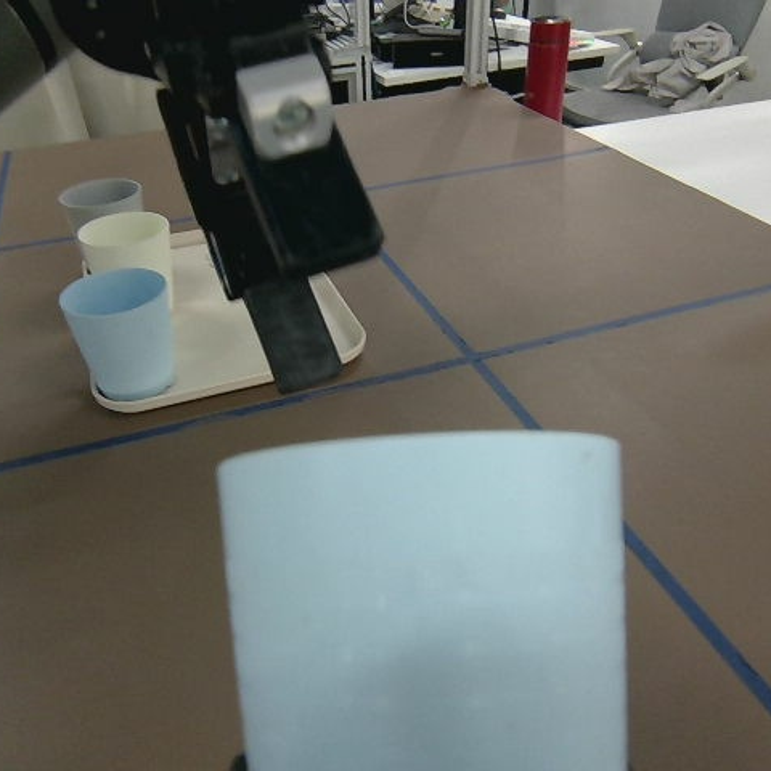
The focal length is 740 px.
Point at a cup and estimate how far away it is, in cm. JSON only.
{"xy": [114, 309], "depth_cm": 57.2}
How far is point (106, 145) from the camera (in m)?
1.126
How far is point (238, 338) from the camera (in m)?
0.645
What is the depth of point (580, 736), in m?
0.102
